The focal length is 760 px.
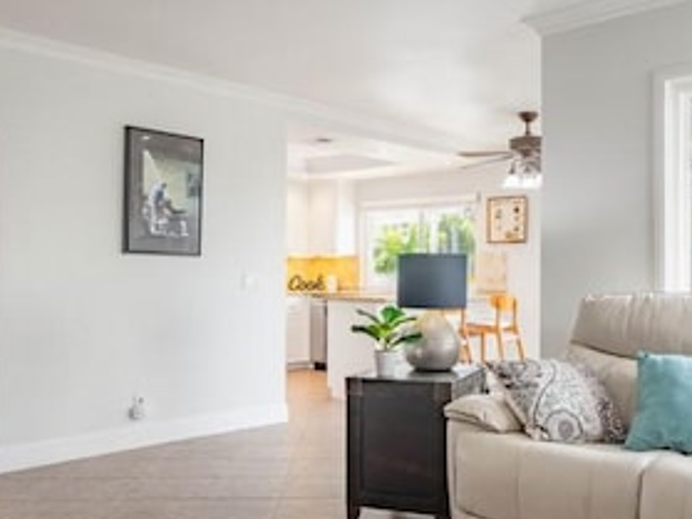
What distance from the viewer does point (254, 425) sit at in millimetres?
5586

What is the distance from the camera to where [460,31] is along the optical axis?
13.6 feet

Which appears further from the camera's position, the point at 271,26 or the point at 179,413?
the point at 179,413

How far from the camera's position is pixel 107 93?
4857 millimetres

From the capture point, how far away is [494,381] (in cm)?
305

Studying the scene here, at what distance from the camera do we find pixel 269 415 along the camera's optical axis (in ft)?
18.7

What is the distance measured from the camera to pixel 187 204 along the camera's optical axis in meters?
5.22

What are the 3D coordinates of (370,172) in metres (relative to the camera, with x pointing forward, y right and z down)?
(9.03, 0.32, -1.05)

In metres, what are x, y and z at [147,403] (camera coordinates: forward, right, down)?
(5.07, -1.27, 0.92)

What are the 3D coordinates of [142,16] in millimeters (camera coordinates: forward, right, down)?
(4046, -1059, -1289)

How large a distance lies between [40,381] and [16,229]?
35.0 inches

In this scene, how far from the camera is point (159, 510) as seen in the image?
3746 millimetres

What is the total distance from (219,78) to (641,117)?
9.54ft

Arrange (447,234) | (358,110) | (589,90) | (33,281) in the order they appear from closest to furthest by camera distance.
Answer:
(589,90) < (33,281) < (358,110) < (447,234)

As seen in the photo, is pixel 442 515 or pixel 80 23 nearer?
pixel 442 515

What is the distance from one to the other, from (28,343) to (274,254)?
1886 millimetres

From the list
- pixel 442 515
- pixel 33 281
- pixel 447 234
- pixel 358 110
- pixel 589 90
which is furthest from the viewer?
pixel 447 234

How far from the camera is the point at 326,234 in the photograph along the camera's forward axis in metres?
9.80

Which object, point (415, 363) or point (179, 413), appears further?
point (179, 413)

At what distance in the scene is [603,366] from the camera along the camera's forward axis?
3.19m

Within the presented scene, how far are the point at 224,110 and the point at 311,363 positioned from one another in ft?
13.4

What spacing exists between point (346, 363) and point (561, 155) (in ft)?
10.7

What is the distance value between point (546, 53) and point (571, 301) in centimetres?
135
